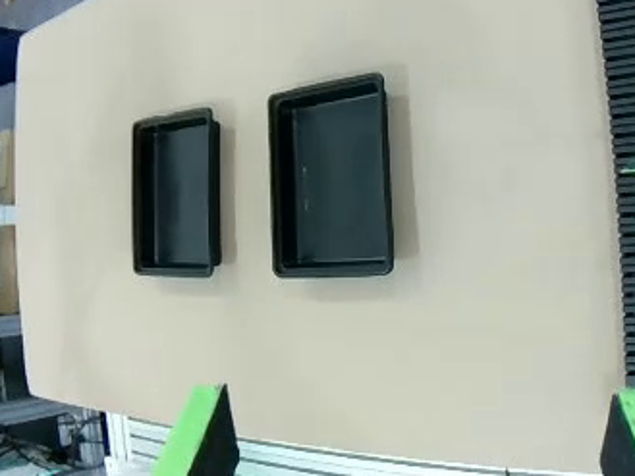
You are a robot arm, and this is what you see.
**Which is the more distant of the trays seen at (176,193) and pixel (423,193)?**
The trays seen at (176,193) is the more distant one.

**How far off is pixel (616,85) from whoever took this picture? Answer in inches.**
19.8 inches.

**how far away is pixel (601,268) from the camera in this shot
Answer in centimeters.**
Roughly 53.6 centimeters from the viewpoint.

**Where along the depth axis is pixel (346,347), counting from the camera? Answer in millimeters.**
690 millimeters from the camera.

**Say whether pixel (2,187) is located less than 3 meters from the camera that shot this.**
yep

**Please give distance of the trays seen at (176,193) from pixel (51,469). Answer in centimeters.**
About 192.1 centimeters apart.

